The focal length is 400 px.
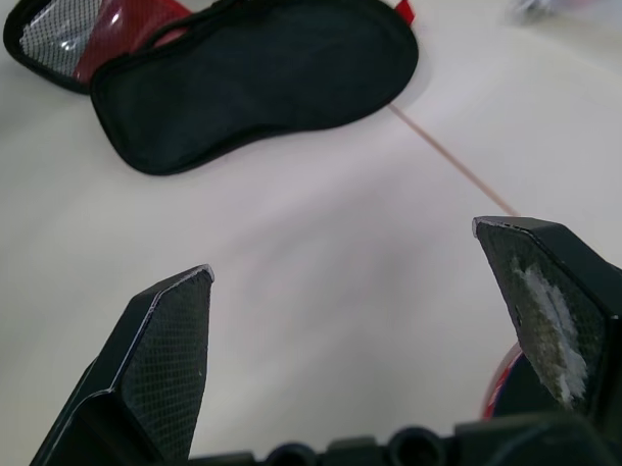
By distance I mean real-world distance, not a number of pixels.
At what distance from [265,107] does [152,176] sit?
99 mm

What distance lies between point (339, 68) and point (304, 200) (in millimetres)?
139

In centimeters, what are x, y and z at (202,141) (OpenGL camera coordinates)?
(-7.6, 6.5, -28.3)

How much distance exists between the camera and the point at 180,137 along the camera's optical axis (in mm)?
284

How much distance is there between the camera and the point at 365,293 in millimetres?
233

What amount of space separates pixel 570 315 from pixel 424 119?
10.95 inches

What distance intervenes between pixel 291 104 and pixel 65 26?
206mm

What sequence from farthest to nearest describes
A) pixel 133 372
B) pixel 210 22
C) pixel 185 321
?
1. pixel 210 22
2. pixel 185 321
3. pixel 133 372

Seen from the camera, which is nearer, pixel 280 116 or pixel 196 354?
pixel 196 354

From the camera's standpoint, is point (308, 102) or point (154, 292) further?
point (308, 102)

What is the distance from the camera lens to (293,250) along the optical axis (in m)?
0.244

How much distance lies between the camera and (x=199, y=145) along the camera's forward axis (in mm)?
281

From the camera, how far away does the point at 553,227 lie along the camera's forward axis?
0.076 metres

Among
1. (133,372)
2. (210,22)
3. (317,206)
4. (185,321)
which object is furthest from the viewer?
(210,22)

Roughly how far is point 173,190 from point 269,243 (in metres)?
0.076

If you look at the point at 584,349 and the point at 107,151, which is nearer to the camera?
the point at 584,349

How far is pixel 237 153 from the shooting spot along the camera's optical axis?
28.4cm

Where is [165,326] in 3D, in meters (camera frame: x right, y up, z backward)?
(-0.027, -0.018, -0.074)

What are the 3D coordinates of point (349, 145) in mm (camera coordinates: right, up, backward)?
(28, 65, -298)

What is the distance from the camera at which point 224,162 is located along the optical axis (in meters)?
0.279

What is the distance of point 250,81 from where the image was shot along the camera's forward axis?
12.60 inches

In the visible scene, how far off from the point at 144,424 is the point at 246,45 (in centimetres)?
33.8

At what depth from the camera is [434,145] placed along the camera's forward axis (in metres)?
0.306
